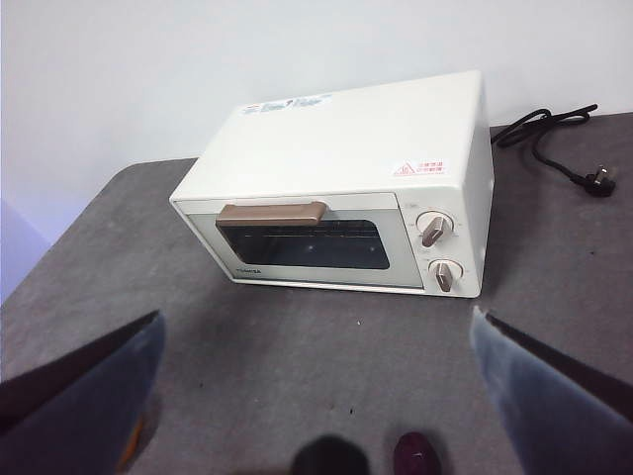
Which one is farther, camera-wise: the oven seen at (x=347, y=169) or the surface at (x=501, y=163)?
The surface at (x=501, y=163)
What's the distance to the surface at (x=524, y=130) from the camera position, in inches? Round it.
About 28 in
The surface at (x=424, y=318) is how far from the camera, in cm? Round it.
About 56 cm
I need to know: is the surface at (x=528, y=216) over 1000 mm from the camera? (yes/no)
No
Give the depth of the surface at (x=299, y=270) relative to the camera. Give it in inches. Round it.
About 24 in
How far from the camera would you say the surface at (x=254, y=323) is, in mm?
About 644 mm
